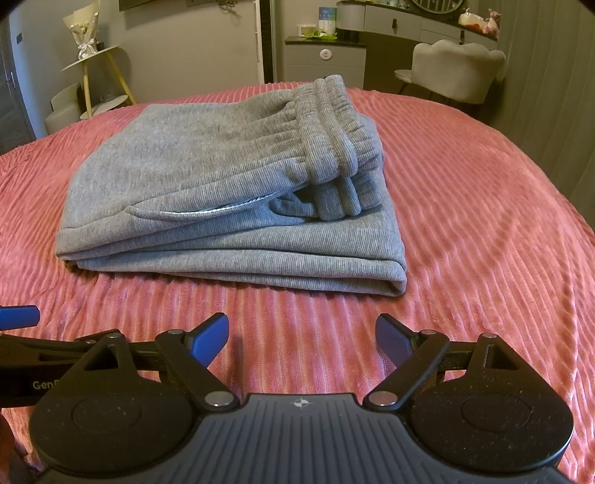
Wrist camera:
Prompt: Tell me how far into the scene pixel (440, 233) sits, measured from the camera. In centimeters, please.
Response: 23.2 centimeters

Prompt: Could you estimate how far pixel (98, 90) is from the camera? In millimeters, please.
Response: 1536 millimeters

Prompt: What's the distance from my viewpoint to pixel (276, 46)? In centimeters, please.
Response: 134.9 centimeters

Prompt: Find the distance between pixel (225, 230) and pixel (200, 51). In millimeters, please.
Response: 2073 millimeters

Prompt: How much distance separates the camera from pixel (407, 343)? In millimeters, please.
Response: 92 millimeters

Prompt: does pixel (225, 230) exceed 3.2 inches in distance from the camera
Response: yes

